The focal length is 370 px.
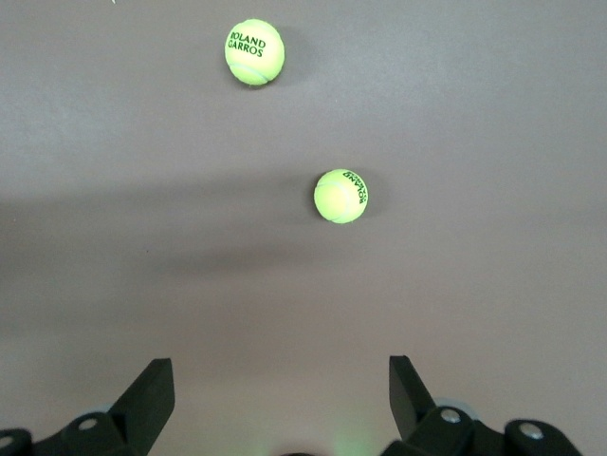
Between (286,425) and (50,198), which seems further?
(286,425)

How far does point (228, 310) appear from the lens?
556 mm

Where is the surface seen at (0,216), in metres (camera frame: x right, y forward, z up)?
(-0.437, 0.521, 0.019)

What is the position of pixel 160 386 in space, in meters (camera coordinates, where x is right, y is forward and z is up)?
(-0.054, 0.137, -0.059)

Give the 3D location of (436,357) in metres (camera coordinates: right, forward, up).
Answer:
(0.205, 0.571, -0.200)

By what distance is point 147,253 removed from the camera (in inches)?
20.95

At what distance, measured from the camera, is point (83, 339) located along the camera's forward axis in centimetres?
57.8

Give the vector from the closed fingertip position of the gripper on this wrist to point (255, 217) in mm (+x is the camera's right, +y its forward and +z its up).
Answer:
(-59, 349, 77)

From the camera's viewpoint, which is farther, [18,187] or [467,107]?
[18,187]

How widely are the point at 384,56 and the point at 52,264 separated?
55.0cm

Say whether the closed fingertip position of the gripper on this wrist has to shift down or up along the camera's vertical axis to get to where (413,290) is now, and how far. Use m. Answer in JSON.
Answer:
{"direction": "down", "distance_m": 0.029}

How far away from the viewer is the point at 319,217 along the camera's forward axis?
0.510 m

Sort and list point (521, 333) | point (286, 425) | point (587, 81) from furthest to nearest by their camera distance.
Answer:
point (286, 425)
point (521, 333)
point (587, 81)

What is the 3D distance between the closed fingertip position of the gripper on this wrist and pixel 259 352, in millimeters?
438

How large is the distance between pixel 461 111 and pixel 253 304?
391 millimetres

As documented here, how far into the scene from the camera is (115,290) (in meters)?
0.551

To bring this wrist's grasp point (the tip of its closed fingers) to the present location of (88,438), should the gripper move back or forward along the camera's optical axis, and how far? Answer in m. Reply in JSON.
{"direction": "back", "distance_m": 0.066}

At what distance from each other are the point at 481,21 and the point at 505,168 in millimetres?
184

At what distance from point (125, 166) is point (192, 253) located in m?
0.148

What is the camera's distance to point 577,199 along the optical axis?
1.616 ft

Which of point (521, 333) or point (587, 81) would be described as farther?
point (521, 333)

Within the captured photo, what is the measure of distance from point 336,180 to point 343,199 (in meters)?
0.025

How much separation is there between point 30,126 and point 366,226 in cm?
47.0

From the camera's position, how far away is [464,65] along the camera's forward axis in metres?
0.448

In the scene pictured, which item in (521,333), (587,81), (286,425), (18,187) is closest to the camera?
(587,81)

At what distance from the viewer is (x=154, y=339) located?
57.4 cm

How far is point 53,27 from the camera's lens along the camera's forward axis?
0.448 metres
